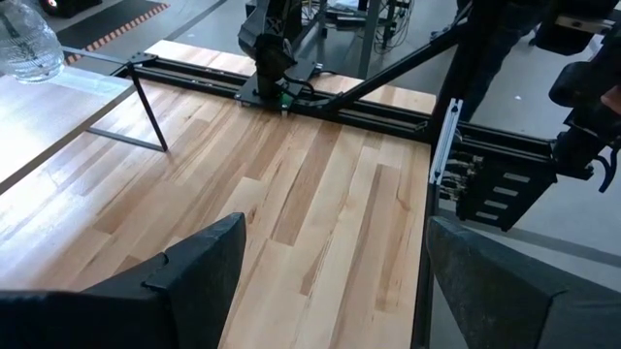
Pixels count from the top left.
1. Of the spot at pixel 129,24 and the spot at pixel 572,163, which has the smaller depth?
The spot at pixel 572,163 is nearer.
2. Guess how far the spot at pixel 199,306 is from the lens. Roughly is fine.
The spot at pixel 199,306 sits about 73mm away.
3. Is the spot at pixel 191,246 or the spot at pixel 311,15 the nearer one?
The spot at pixel 191,246 is in front.
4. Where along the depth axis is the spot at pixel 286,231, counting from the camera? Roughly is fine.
485mm.
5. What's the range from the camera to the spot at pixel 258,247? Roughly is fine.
It's roughly 466mm from the lens.
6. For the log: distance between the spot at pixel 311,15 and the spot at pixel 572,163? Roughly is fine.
2341mm or so.
